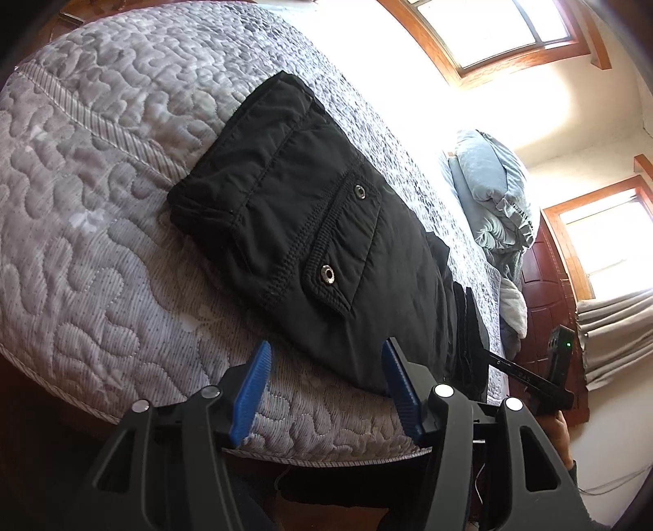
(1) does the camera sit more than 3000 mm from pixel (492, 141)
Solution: no
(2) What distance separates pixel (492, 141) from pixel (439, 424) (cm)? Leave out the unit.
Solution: 175.7
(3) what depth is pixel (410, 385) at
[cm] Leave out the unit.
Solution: 8.1
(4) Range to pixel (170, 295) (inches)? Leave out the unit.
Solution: 4.6
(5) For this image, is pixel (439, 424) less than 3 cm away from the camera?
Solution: no
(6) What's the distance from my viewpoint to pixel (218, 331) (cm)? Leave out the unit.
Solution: 13.0
